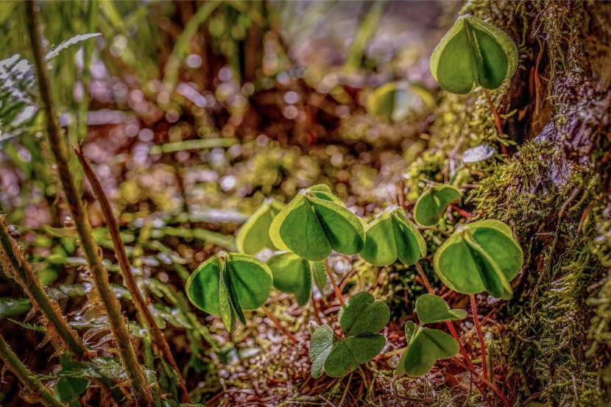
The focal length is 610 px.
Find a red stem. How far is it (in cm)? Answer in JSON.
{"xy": [447, 322], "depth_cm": 14.1}
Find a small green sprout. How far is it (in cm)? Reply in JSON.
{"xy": [317, 226], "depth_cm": 14.0}
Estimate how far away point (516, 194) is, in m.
0.154
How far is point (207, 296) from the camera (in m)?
0.149
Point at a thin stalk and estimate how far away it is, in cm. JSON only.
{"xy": [129, 276], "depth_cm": 15.1}
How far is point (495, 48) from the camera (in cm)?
14.1
